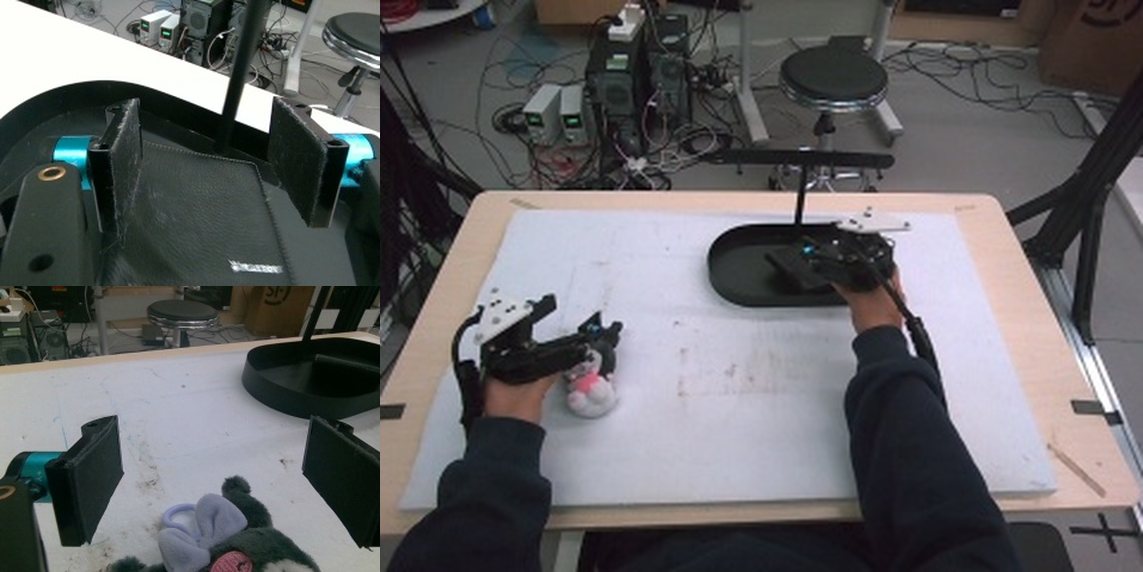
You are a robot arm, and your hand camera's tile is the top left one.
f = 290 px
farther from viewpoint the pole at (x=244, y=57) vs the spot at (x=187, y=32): The spot at (x=187, y=32).
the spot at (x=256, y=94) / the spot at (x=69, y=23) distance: 11 inches.
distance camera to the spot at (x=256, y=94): 14 inches.
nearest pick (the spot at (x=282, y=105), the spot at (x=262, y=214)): The spot at (x=282, y=105).
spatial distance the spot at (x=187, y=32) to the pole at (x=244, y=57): 54 inches.
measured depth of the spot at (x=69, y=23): 16 inches.
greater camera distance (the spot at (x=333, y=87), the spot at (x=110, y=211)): The spot at (x=333, y=87).
